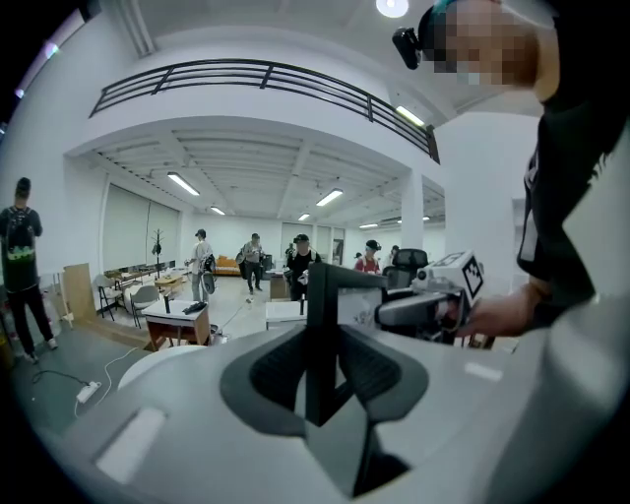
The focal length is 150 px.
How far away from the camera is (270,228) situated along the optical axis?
5717mm

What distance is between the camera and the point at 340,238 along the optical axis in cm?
552.2

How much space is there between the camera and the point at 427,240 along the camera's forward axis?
4.489m

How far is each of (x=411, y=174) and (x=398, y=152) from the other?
1.304ft

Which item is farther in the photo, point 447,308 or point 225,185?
point 225,185

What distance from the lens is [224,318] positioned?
2.557 metres

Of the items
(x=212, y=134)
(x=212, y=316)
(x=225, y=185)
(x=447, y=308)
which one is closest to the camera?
(x=447, y=308)

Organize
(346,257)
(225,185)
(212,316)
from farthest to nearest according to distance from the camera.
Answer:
(346,257) > (225,185) > (212,316)

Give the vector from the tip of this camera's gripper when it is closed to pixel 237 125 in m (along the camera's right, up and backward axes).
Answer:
(-0.883, 1.399, -1.067)

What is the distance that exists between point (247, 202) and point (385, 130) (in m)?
4.525

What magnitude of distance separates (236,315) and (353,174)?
12.452 ft

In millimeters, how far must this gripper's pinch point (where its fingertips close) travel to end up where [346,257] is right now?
5408

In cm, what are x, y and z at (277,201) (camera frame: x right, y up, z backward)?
(-143.0, 168.5, -471.7)

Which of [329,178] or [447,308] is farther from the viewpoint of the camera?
[329,178]

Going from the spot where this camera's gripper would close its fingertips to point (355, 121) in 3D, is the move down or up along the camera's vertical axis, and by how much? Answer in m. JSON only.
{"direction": "up", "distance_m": 1.691}

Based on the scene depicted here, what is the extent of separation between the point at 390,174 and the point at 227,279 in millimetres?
6447

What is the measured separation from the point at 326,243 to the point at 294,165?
340.8 cm

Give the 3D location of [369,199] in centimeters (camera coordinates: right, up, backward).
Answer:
(127.2, 134.3, -358.7)

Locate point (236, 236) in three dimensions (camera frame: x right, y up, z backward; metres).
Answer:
(-3.289, 0.590, -5.414)

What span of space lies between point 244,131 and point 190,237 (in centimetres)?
538.7

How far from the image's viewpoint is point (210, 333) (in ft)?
4.786

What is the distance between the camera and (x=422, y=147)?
227.7 cm

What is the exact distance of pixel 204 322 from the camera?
4.315 ft

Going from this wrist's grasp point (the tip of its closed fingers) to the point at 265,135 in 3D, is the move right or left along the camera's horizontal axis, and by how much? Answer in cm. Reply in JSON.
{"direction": "left", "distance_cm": 75.7}

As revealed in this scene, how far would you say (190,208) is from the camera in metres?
4.676

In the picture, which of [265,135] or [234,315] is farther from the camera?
[234,315]

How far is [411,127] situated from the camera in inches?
83.76
